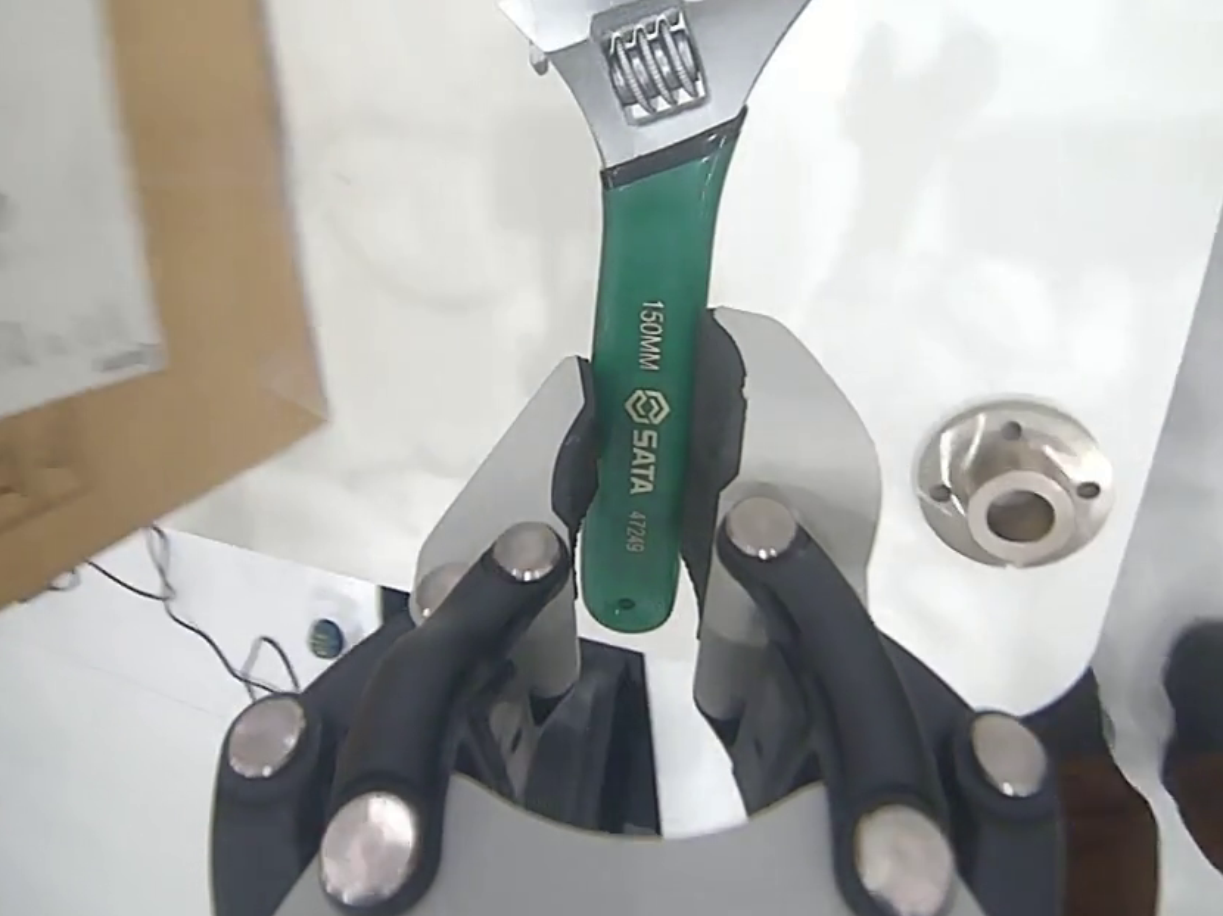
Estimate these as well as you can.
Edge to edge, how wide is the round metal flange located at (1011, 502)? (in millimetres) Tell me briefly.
The breadth of the round metal flange located at (1011, 502) is about 59 millimetres.

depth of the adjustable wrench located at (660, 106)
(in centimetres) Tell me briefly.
The range from the camera to the adjustable wrench located at (660, 106) is 10.3 centimetres.

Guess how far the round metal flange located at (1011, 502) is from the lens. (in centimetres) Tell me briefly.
The camera is separated from the round metal flange located at (1011, 502) by 21.0 centimetres.

